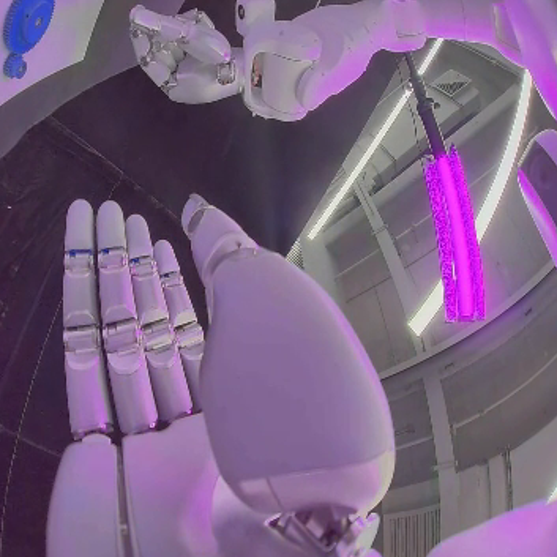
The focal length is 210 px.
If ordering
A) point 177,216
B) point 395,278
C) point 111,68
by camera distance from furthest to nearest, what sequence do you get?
point 395,278
point 177,216
point 111,68

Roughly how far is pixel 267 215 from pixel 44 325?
119.7cm

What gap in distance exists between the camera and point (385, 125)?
224.9 centimetres

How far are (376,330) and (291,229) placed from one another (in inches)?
73.52

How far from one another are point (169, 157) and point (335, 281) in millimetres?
2653

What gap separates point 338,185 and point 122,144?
103.31 inches

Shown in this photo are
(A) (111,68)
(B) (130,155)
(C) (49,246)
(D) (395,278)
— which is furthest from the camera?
(D) (395,278)

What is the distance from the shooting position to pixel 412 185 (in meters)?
2.779

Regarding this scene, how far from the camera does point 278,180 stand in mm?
1201

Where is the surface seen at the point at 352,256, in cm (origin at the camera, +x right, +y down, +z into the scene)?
(106.3, -25.0, 299.9)

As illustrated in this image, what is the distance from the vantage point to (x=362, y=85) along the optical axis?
3.694ft

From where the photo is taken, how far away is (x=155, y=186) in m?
0.835

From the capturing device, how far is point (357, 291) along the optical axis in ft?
9.606

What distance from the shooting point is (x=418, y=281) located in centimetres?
252.7

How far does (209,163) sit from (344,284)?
2.532 meters

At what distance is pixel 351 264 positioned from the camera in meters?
2.990

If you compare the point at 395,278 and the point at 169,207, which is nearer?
the point at 169,207

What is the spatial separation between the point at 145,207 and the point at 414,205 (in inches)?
125.88

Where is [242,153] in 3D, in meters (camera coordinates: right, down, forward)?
(-0.166, -0.505, 0.997)

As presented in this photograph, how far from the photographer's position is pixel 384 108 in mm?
2941

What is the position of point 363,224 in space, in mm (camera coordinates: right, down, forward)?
(1236, -607, 2964)

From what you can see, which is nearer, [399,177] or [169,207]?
[169,207]
